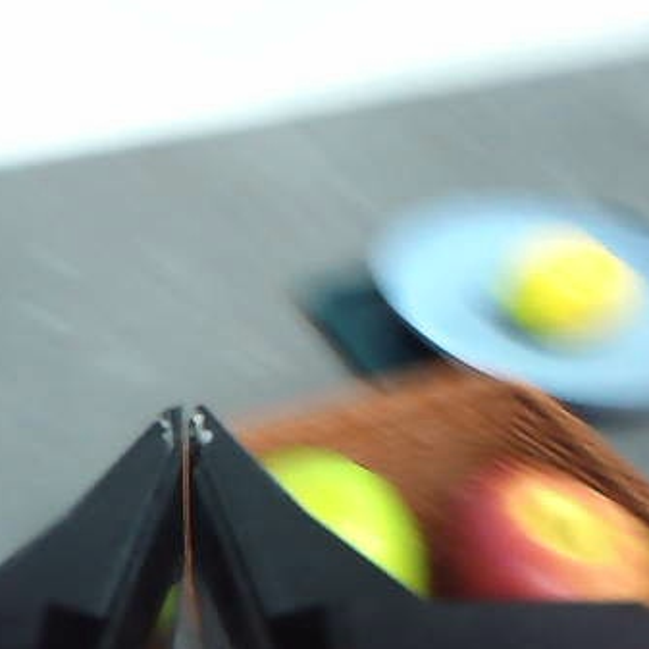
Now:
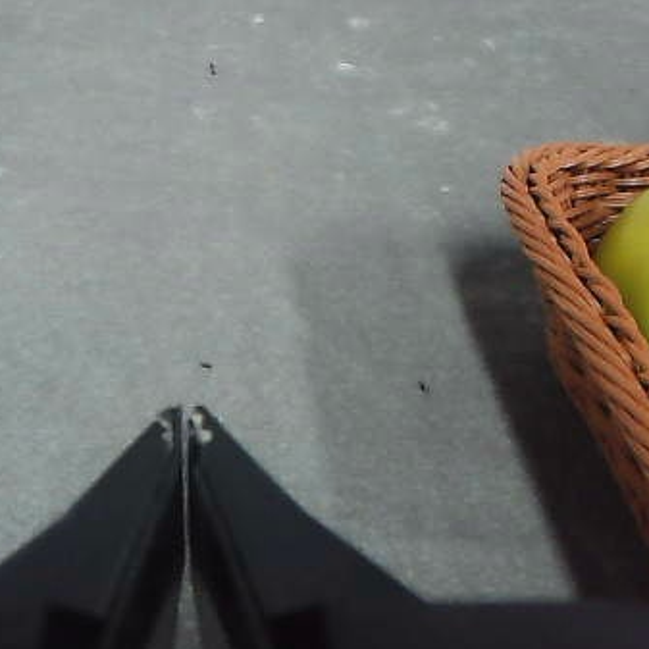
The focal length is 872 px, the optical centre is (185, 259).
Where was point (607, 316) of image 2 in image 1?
hidden
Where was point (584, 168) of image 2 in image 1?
hidden
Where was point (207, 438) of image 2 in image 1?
on the gripper
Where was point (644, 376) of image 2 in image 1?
out of view
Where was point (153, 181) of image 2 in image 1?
out of view
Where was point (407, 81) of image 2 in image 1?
[98, 319]
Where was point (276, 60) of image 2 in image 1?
out of view
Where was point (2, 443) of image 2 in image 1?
out of view
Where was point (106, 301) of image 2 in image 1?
out of view
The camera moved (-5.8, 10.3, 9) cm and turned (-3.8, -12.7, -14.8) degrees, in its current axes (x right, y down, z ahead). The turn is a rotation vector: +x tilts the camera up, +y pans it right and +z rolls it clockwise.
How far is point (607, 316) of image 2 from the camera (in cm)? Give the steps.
Same point in image 1: hidden, so can't triangulate
Estimated depth ~ 22.7 cm
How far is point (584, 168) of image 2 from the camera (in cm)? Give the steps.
Same point in image 1: hidden, so can't triangulate
Estimated depth ~ 29.8 cm
